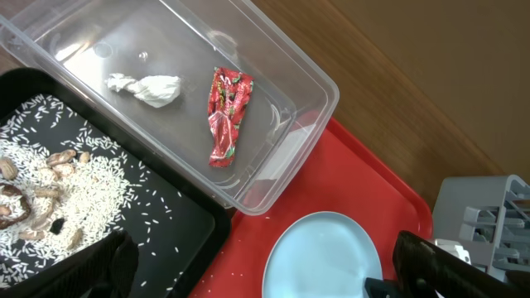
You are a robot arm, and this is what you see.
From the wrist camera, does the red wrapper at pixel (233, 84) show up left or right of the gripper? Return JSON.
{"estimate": "left"}
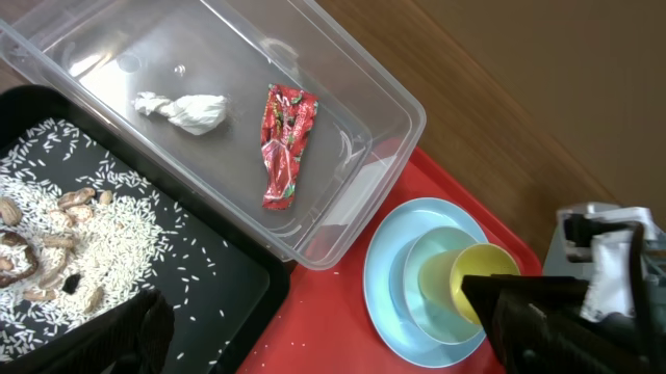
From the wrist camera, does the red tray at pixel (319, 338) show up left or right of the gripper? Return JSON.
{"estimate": "left"}
